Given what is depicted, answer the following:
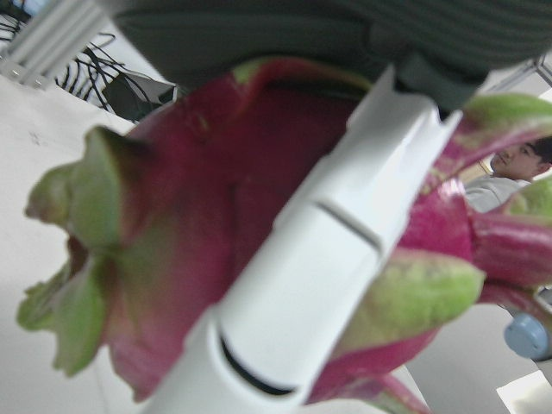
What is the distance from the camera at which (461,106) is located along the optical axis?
0.248ft

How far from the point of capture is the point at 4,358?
0.324m

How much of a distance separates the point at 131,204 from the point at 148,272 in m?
0.016

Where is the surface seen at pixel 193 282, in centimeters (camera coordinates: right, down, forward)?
(-1.9, 1.7, 9.0)

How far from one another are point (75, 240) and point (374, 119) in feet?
0.281

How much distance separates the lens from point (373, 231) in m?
0.066

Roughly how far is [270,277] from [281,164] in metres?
0.034

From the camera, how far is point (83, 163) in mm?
99

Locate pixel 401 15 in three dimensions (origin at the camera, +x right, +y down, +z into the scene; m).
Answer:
(0.021, -0.032, 0.067)

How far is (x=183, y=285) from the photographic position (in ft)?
0.296

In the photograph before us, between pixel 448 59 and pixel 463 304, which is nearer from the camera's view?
pixel 448 59

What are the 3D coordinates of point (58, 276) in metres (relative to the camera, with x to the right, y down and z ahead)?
(-0.071, 0.023, 0.128)

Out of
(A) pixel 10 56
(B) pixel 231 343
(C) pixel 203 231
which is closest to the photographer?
(B) pixel 231 343

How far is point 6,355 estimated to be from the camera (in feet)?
1.070

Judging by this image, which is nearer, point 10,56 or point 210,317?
point 210,317

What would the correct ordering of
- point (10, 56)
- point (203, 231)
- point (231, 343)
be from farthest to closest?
point (10, 56) > point (203, 231) > point (231, 343)

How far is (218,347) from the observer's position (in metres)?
0.061

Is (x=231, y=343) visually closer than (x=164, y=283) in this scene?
Yes

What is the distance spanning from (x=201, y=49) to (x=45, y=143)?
49.0 cm

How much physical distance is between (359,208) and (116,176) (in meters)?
0.058

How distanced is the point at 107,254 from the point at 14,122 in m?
0.481

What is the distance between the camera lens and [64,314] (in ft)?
0.337

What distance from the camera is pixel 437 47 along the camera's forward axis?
68 millimetres
